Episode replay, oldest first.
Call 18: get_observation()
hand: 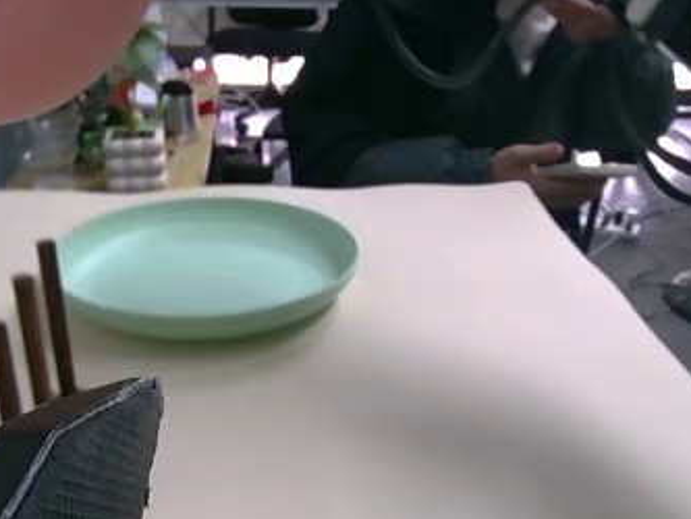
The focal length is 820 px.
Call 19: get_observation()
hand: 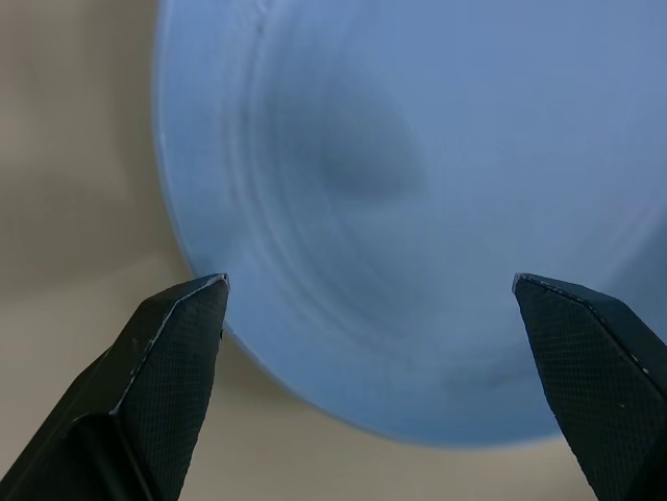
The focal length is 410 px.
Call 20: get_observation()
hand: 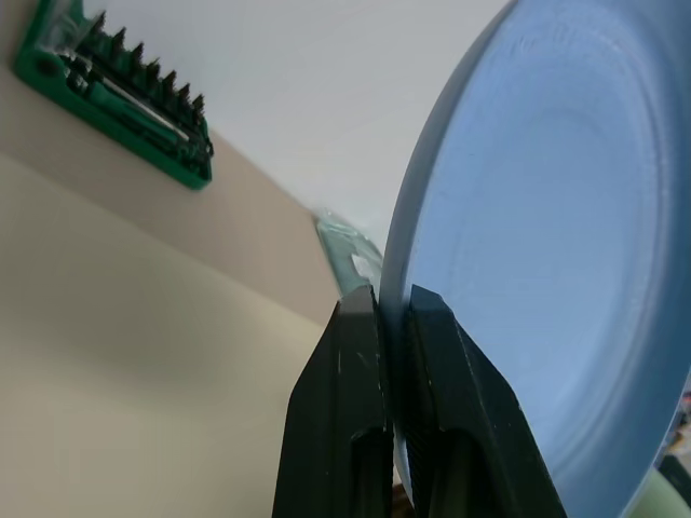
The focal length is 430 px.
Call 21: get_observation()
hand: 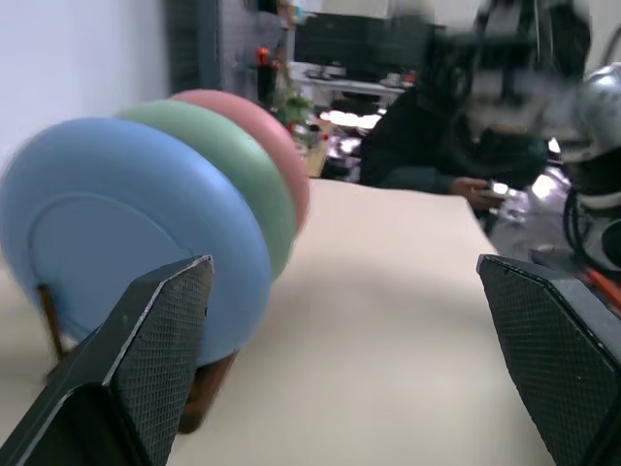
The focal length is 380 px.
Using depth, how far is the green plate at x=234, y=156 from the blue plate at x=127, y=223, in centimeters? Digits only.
9
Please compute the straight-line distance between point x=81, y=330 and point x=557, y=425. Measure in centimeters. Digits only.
29
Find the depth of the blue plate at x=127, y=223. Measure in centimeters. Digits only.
22
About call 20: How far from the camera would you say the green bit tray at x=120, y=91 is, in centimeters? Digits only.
32
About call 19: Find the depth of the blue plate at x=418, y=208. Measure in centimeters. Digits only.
13
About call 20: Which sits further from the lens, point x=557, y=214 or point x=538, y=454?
point x=557, y=214
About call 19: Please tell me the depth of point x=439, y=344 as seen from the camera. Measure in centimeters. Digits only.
14
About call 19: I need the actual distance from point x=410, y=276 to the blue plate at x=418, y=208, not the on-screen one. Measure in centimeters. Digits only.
2
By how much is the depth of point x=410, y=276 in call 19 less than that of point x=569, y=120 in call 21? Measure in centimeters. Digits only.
16
